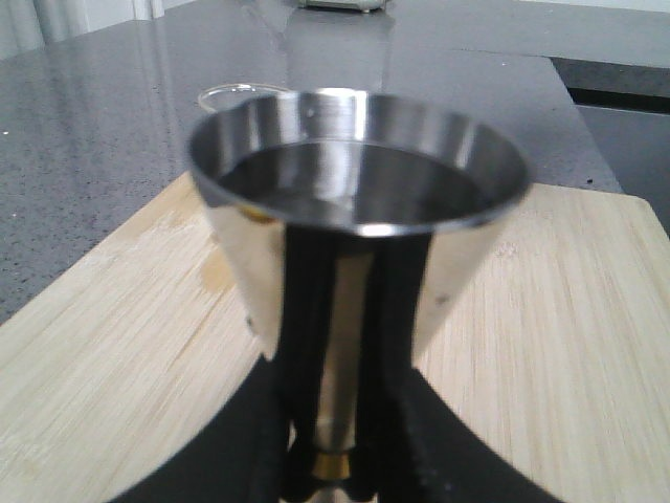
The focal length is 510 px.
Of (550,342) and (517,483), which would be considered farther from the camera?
(550,342)

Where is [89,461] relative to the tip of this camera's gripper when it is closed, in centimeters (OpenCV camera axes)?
(-7.3, 3.5, 3.8)

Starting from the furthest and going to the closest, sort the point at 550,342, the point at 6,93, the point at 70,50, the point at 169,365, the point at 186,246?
the point at 70,50, the point at 6,93, the point at 186,246, the point at 550,342, the point at 169,365

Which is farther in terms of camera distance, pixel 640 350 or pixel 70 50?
pixel 70 50

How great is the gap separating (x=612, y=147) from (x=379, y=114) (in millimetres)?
817

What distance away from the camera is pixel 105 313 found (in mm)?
210

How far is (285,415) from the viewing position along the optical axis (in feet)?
0.295

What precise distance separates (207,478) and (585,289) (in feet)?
0.716

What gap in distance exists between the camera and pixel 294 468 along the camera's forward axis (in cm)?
9.4

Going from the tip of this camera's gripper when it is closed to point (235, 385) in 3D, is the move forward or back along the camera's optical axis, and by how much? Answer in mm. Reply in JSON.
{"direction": "forward", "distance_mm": 66}

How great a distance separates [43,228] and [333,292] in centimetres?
28.9

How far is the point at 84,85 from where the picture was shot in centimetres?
52.2

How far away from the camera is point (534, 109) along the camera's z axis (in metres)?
0.526

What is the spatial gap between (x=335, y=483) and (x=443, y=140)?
6.5 cm

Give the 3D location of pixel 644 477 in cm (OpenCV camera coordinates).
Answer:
(9.5, 7.6, 16.0)

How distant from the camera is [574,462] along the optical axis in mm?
163

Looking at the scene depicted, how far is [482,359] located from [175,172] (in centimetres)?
25.3

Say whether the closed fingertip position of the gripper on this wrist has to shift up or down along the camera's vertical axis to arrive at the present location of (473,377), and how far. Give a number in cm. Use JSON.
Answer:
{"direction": "down", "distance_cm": 2.1}

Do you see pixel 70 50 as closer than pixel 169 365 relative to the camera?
No

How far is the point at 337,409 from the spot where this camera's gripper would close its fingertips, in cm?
3.8

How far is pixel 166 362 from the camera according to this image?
0.622 feet

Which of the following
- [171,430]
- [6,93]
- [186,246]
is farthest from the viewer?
[6,93]

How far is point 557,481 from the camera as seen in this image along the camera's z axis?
6.21 inches

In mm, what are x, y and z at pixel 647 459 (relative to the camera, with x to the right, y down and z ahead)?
(99, 73, 165)

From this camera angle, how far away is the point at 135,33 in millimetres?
726

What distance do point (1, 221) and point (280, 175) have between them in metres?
0.277

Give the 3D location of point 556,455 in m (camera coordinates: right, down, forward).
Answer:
(0.070, 0.071, 0.165)
